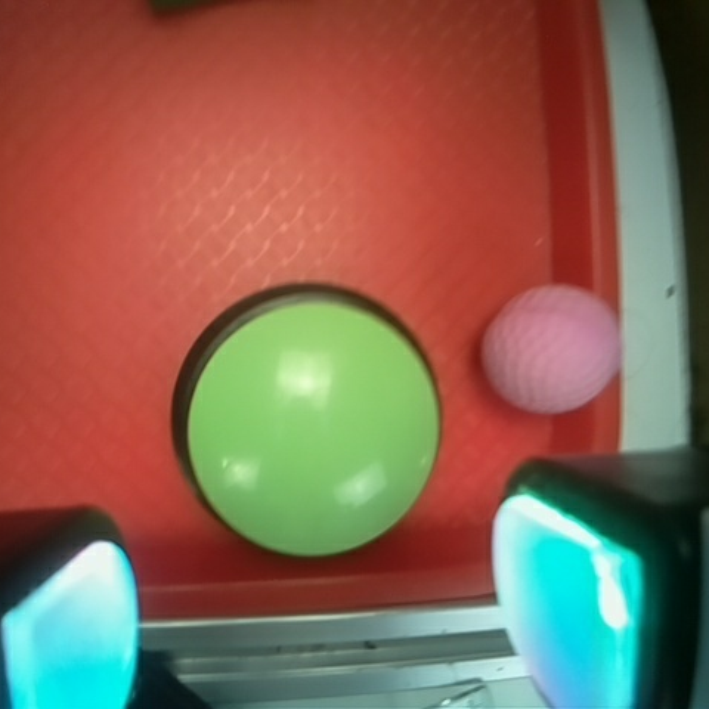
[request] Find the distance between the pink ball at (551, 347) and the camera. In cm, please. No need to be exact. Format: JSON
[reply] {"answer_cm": 14}
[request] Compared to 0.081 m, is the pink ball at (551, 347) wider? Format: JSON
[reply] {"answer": false}
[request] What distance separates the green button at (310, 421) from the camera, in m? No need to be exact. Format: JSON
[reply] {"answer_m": 0.14}
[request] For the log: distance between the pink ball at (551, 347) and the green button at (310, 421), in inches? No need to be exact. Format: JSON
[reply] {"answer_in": 3}
